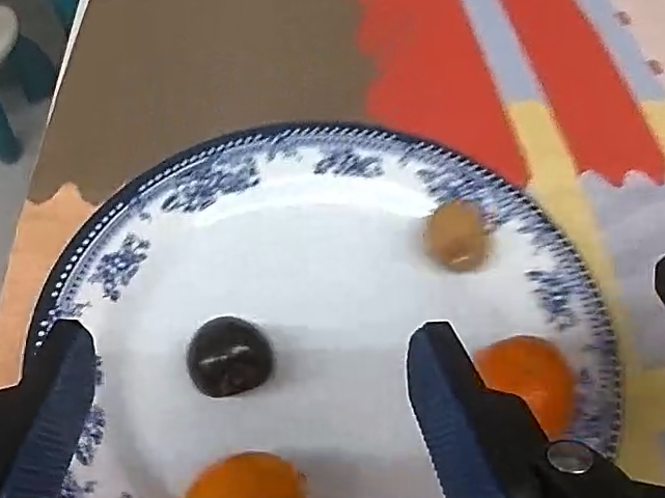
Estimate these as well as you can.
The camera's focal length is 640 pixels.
<question>To reach the dark plum from the image centre, should the gripper move away from or towards the image's left edge?</question>
<answer>towards</answer>
<question>If you stood in front of the camera, facing it, which way, left or right, would you turn your head to look straight at the dark plum?</question>
<answer>right</answer>
